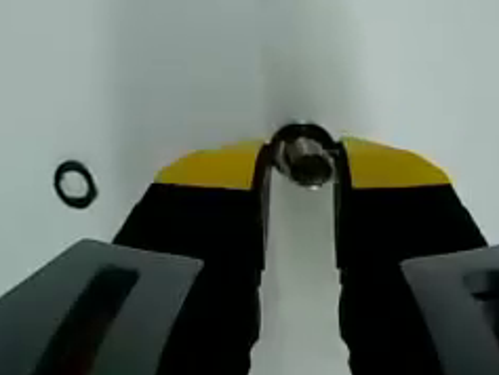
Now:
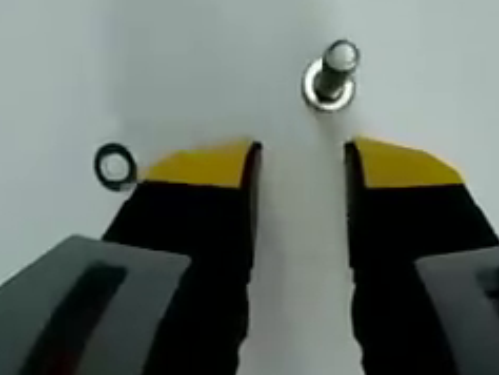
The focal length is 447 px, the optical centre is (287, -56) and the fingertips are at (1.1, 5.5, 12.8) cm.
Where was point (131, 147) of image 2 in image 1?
[92, 167]
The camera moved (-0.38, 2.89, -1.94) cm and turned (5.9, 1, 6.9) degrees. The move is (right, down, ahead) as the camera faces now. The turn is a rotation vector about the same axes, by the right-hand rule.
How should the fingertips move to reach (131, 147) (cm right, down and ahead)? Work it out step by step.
Match in image 1: (92, 167)
Lens distortion: too large to triangulate
Depth by eye ≈ 14.8 cm
Right of the camera ≈ -5.9 cm
Down from the camera ≈ 7.6 cm
From the fingertips = (right, down, depth) − fingertips = (-5.9, 7.6, 14.8) − (1.1, 5.5, 12.8) = (-7.0, 2.1, 2.0) cm
If I closed now, would that point be between the fingertips? no
